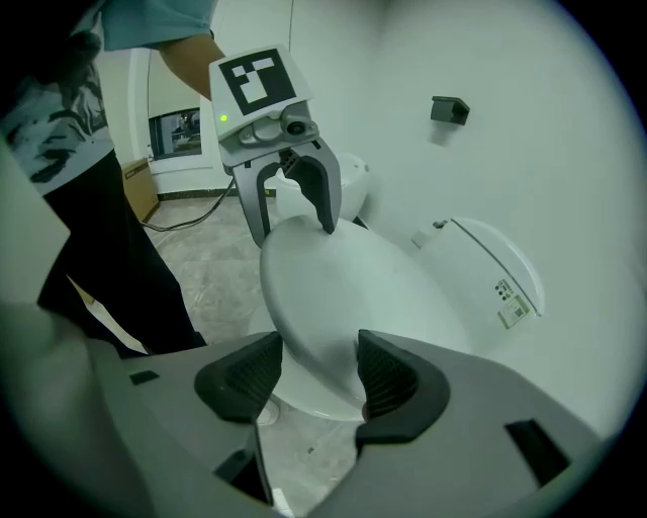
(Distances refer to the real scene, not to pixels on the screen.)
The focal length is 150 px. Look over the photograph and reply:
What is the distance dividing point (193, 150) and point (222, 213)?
0.756 metres

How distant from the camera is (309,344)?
89 mm

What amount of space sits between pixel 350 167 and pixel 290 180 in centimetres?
42.1

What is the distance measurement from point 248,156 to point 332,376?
19.3cm

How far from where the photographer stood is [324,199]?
17.6 cm

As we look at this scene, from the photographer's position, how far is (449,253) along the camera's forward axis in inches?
14.80

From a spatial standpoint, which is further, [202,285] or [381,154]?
[381,154]

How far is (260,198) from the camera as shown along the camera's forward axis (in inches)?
5.78

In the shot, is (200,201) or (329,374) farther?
(200,201)

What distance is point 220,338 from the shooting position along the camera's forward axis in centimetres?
53.4

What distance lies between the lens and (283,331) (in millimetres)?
95

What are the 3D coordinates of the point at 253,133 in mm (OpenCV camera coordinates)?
(-63, -115, 112)

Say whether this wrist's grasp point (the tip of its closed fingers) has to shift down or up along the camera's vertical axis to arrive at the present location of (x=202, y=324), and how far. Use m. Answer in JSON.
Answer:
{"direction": "down", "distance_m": 0.238}

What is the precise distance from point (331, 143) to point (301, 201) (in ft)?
3.020

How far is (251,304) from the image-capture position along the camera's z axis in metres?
0.677

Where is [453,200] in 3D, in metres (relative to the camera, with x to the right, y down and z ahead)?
(0.640, -0.278, 0.585)

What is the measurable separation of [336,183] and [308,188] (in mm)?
41

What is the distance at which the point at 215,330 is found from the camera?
55.0 centimetres

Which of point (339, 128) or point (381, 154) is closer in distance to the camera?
point (381, 154)

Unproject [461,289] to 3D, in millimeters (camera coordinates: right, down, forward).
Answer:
(380, 86, 328)

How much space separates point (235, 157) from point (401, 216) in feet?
3.320

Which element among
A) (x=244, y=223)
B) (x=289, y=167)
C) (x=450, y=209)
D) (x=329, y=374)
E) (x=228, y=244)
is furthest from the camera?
(x=244, y=223)

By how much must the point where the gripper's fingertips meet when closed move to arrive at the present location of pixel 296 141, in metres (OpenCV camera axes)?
(-0.019, -0.175, 0.030)

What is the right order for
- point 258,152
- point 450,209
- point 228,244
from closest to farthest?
point 258,152 < point 450,209 < point 228,244

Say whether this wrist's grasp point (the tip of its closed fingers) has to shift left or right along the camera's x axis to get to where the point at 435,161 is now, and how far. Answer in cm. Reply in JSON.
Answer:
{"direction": "right", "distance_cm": 61.7}

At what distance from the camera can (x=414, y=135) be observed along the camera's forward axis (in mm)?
705

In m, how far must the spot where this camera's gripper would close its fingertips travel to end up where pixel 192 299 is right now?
0.810
